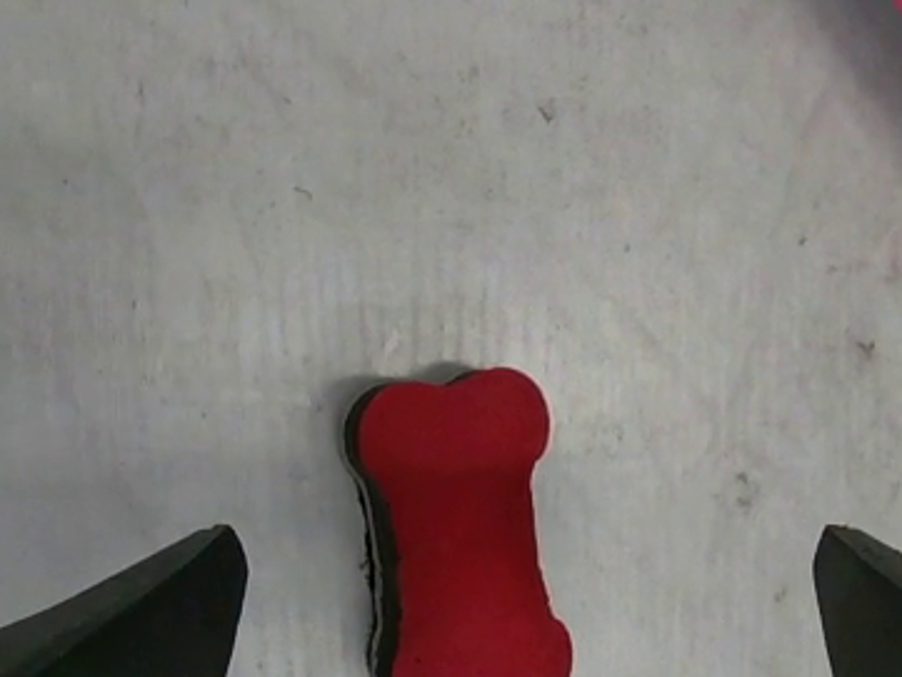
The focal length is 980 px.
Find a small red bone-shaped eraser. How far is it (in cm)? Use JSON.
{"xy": [458, 550], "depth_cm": 19.0}
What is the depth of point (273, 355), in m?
0.193
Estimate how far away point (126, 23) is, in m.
0.177
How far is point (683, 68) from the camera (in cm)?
22.1
